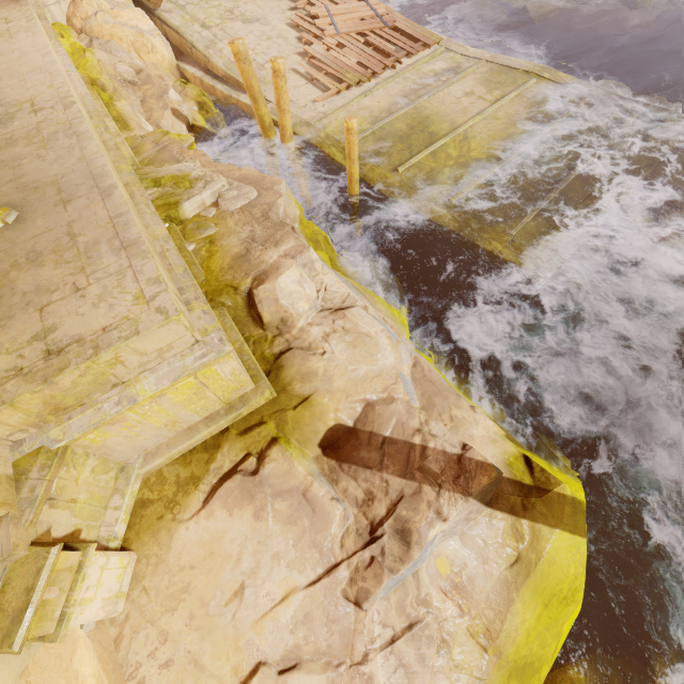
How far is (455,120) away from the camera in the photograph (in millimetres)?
9164

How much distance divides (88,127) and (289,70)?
26.2 ft

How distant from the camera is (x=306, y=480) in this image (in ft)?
11.7

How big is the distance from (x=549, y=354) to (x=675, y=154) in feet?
21.4

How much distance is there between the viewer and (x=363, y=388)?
13.5ft

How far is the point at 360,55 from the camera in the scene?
10.6 meters

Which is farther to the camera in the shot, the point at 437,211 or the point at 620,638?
the point at 437,211

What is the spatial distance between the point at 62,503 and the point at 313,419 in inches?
90.9

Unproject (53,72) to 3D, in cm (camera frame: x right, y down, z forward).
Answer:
(-491, -460, 583)

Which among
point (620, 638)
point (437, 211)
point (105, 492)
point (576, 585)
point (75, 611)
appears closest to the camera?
point (75, 611)

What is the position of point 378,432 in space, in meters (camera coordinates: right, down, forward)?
(0.42, 1.02, 3.86)

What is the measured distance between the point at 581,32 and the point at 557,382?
1487cm

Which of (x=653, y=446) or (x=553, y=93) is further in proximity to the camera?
(x=553, y=93)

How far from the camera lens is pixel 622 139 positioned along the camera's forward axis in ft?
27.5

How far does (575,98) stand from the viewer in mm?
9312

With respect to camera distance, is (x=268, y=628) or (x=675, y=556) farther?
(x=675, y=556)

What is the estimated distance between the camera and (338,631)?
10.0ft

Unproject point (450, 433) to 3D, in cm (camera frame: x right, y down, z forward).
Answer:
(122, 103, 384)

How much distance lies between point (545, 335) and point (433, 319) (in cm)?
213

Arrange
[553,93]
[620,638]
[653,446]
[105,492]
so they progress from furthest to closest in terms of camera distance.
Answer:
1. [553,93]
2. [653,446]
3. [620,638]
4. [105,492]

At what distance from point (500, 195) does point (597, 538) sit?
6.65 metres

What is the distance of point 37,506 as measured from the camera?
259 centimetres

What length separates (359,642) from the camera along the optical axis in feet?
10.0
